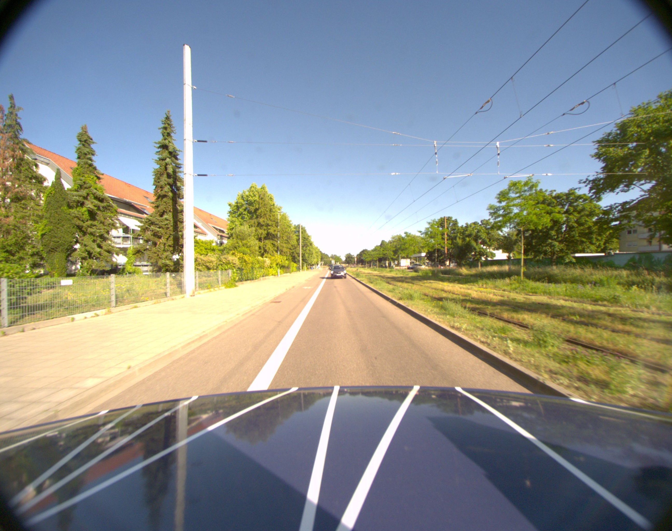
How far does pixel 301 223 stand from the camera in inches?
2028

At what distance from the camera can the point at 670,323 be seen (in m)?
5.87

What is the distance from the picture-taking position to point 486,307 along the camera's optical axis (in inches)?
328

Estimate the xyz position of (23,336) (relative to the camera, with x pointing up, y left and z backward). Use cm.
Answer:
(-155, 709, -534)

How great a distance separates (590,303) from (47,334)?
16619mm

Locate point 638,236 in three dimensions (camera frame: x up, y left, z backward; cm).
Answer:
(689, -6600, -5163)

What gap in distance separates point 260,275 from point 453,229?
4537 cm

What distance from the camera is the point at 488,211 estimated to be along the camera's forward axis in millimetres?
13871

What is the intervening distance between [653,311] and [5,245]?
28.6 m

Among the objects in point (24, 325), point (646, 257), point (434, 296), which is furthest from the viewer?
point (646, 257)

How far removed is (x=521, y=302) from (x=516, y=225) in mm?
7223

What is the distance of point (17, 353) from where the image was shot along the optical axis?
14.6 feet

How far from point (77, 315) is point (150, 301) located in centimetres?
292

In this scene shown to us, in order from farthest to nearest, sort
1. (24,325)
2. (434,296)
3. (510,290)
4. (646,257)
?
(646,257), (510,290), (434,296), (24,325)

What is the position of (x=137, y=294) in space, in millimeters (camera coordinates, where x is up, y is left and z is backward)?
(-981, 7325, -8664)

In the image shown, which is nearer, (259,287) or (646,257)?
(259,287)

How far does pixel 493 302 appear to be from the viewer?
9.08 meters

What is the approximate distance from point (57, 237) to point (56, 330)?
40.7 feet

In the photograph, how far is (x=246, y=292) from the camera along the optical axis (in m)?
14.6

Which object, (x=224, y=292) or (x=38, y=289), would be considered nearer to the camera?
(x=38, y=289)

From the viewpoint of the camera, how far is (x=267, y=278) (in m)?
26.2

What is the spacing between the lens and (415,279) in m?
23.8
